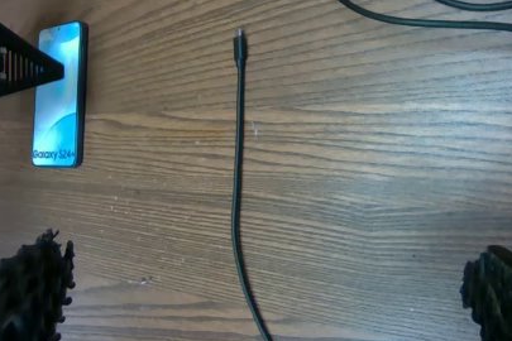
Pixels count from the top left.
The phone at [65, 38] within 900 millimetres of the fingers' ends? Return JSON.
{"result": true}
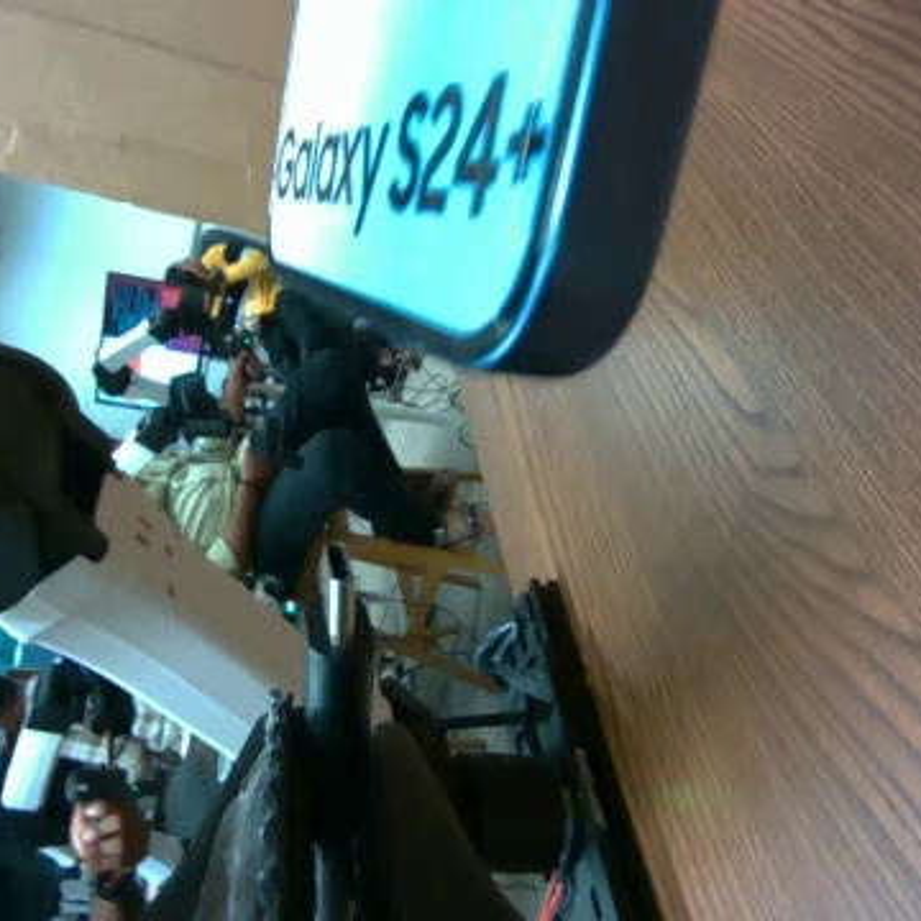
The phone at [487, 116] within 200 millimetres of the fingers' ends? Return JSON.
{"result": true}
